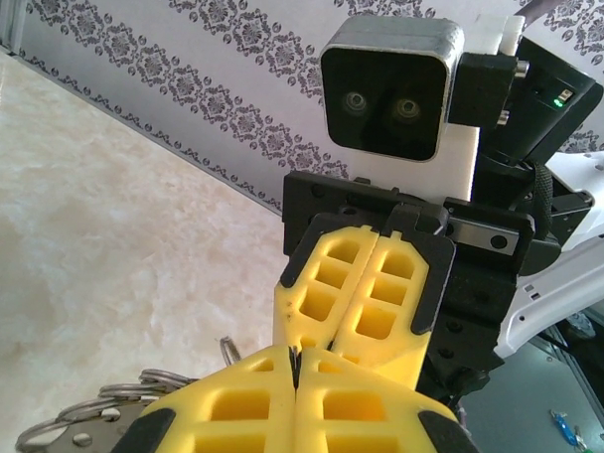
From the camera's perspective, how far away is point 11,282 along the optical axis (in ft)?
1.122

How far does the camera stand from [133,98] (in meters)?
0.676

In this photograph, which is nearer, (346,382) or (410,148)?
(346,382)

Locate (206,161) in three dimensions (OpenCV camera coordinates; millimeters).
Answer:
(-179, -121, 725)

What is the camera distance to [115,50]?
635mm

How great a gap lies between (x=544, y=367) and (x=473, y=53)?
880 mm

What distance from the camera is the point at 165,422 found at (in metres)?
0.060

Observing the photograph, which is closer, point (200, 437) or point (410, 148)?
point (200, 437)

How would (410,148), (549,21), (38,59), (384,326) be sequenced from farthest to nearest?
(38,59) > (549,21) > (410,148) > (384,326)

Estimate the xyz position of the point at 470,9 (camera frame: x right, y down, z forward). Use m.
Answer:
(0.237, -0.306, 0.550)

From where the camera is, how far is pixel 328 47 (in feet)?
0.428

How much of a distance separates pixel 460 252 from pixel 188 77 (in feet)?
1.988

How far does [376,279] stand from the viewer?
128mm

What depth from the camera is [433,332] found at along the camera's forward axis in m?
0.172

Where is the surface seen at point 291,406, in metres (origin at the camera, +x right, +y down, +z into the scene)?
(-0.002, 0.030, 0.066)

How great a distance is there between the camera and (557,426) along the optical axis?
0.668 metres

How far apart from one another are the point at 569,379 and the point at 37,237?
0.984 meters

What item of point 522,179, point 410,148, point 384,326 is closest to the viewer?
point 384,326

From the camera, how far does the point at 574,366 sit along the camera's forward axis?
88.8cm

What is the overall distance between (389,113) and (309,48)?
20.39 inches

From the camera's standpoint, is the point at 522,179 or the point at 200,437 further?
the point at 522,179

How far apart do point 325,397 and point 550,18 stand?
0.668m

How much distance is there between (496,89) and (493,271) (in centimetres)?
7.3
